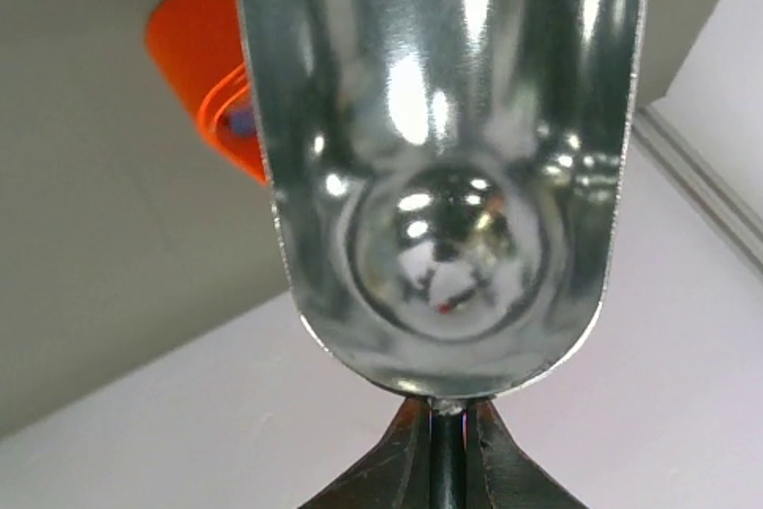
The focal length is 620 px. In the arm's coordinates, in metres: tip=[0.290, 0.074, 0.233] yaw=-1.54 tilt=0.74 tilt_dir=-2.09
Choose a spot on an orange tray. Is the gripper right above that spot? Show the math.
Orange tray: at (191, 33)
Going straight down, the gripper lands: above the image
Offset right in the image ~ 0.014 m
Offset up in the image ~ -0.052 m
Image right, in the arm's axes = (cos(yaw), sin(yaw)) = (cos(-1.54), sin(-1.54)) = (0.031, -1.000)
Image up, in the arm's axes = (-sin(yaw), cos(yaw)) = (1.000, 0.031)
Move = offset right * image right + offset up * image up = 0.014 * (0.031, -1.000) + (-0.052) * (1.000, 0.031) = (-0.052, -0.016) m
Goal = tip + move = (0.290, 0.074) + (-0.052, -0.016) = (0.238, 0.058) m
Distance to move = sqrt((-0.052)**2 + (-0.016)**2) = 0.054 m
Lined up (within 0.02 m)? 0.054 >= 0.02, so no
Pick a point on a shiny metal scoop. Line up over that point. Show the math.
Shiny metal scoop: at (444, 78)
Going straight down, the gripper lands: above the image
Offset right in the image ~ 0.024 m
Offset up in the image ~ 0.065 m, after correcting for the viewing angle (in raw pixels, the point is below the landing spot)
Image right, in the arm's axes = (cos(yaw), sin(yaw)) = (cos(-1.54), sin(-1.54)) = (0.031, -1.000)
Image up, in the arm's axes = (-sin(yaw), cos(yaw)) = (1.000, 0.031)
Move = offset right * image right + offset up * image up = 0.024 * (0.031, -1.000) + 0.065 * (1.000, 0.031) = (0.066, -0.022) m
Goal = tip + move = (0.290, 0.074) + (0.066, -0.022) = (0.356, 0.052) m
Distance to move = sqrt(0.066**2 + (-0.022)**2) = 0.070 m
Already lined up (within 0.02 m)? 0.070 >= 0.02, so no
